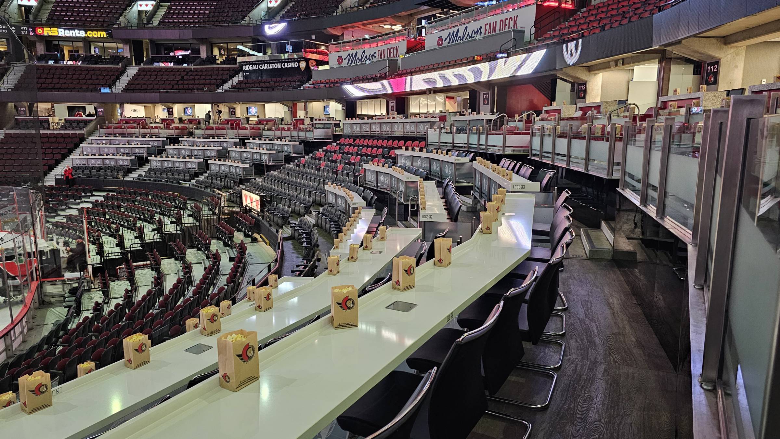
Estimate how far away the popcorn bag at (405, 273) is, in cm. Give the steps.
Edge pixels: (404, 255), (403, 290)
Actual span ≈ 22.2 cm
Apparent span = √((404 − 403)² + (290 − 255)²) = 35 px
Focal length ≈ 490 px
Depth = focal length × actual span ÷ apparent span = 490 × 22.2 ÷ 35 = 310.8 cm
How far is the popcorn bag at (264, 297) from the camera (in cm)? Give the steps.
Edge pixels: (263, 286), (263, 311)
Actual span ≈ 16.5 cm
Apparent span = 311 − 286 = 25 px
Depth = focal length × actual span ÷ apparent span = 490 × 16.5 ÷ 25 = 323.4 cm
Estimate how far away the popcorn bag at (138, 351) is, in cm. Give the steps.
Edge pixels: (136, 333), (136, 368)
Actual span ≈ 17.4 cm
Apparent span = 368 − 333 = 35 px
Depth = focal length × actual span ÷ apparent span = 490 × 17.4 ÷ 35 = 243.6 cm
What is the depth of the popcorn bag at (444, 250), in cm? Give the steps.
Edge pixels: (443, 237), (443, 267)
Actual span ≈ 21.8 cm
Apparent span = 267 − 237 = 30 px
Depth = focal length × actual span ÷ apparent span = 490 × 21.8 ÷ 30 = 356.1 cm
